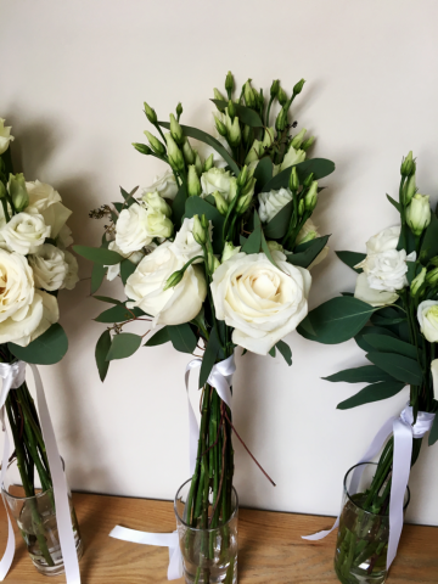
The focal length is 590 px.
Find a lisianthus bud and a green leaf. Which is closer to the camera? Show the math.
Lisianthus bud: at (419, 213), depth ≈ 58.7 cm
Green leaf: at (336, 320), depth ≈ 65.1 cm
Depths: 58.7 < 65.1
Answer: lisianthus bud
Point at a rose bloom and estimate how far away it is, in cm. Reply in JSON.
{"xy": [260, 298], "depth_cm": 52.3}
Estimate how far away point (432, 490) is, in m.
0.781
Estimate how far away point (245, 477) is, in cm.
82.0
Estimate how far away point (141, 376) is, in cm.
78.7
